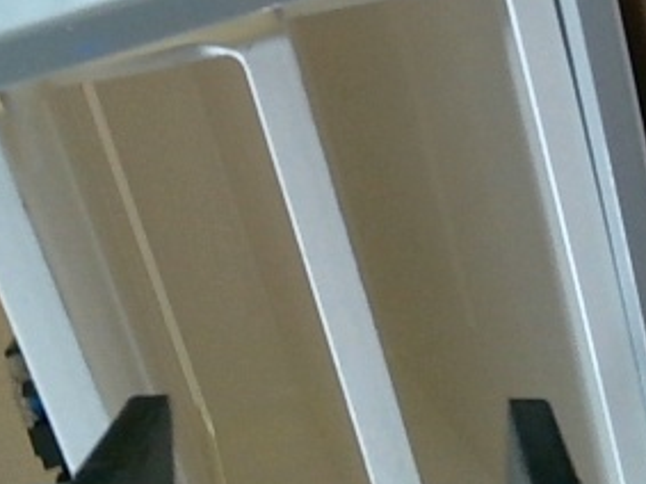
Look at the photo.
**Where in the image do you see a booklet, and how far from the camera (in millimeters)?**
can't see any booklet

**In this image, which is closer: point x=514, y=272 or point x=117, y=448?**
point x=117, y=448

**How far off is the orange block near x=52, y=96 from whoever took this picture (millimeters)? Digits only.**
not visible

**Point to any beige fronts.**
x=430, y=263

